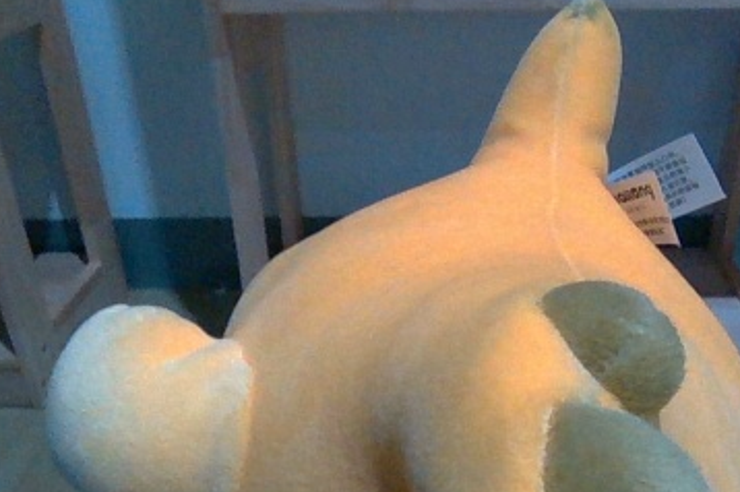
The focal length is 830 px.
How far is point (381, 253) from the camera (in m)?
0.159
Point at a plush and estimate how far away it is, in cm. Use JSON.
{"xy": [478, 379], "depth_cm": 7.9}
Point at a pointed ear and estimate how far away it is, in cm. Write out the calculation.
Location: (561, 100)
Edges: (514, 75), (616, 91)
Size in pixels = √((616 − 514)² + (91 − 75)²) = 103 px
Actual size ≈ 2.7 cm
Distance = focal length × actual size ÷ size in pixels = 830 × 2.7 ÷ 103 = 21.8 cm
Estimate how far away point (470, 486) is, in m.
0.074
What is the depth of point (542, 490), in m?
0.072
